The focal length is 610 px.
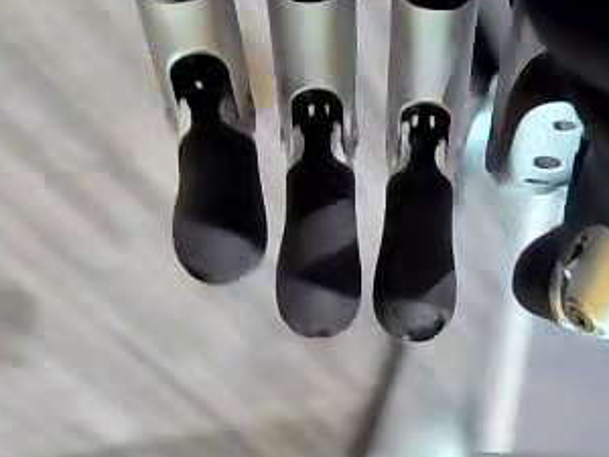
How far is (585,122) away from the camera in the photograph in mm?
81

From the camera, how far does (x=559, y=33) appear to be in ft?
0.228

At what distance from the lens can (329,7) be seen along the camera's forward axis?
0.134m

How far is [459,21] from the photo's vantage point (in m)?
0.125
